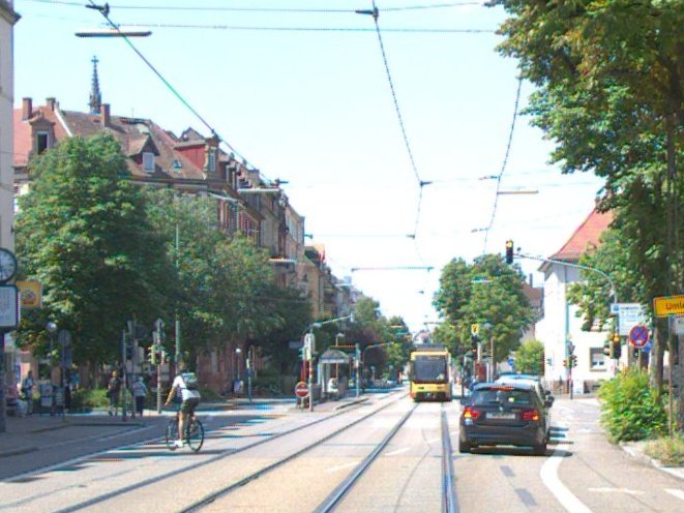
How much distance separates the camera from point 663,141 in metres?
39.9

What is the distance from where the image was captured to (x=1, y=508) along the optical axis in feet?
69.1

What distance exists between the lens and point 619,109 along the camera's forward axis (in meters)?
35.6

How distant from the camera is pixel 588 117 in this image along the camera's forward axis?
40649 mm

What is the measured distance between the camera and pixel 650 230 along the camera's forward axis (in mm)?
42345

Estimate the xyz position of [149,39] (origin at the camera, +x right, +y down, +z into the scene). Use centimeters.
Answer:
(-427, -460, 3823)

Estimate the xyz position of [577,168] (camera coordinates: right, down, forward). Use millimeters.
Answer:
(6206, -2209, 43738)

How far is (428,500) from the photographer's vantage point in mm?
20599

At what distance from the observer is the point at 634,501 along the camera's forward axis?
20992 mm

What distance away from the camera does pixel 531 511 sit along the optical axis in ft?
62.0

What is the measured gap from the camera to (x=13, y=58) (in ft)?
226
